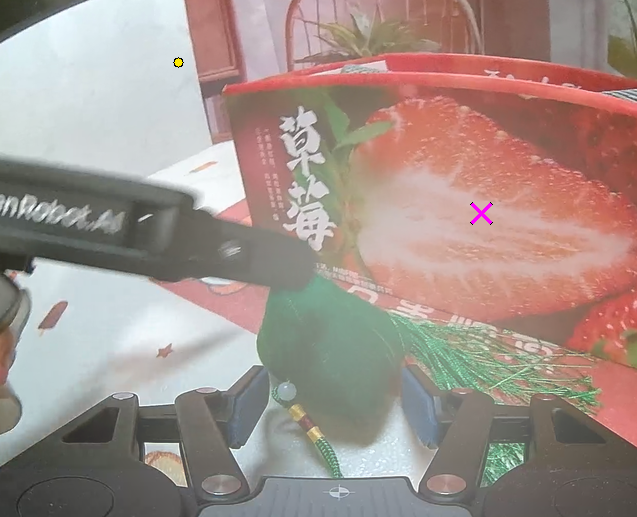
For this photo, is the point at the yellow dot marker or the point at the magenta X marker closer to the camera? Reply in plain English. Should be the point at the magenta X marker.
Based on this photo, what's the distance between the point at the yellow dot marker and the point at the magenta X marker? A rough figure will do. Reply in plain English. Approximately 45 inches.
